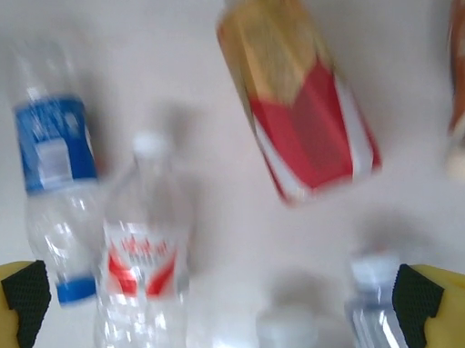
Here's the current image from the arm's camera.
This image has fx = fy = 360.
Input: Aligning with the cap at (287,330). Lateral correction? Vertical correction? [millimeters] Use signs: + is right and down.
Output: (46, 142)
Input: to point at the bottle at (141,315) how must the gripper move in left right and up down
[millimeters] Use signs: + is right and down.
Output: (-53, 137)
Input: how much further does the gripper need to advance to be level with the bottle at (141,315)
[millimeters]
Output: 98
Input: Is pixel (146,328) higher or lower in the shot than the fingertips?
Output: lower
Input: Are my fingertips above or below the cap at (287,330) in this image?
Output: above
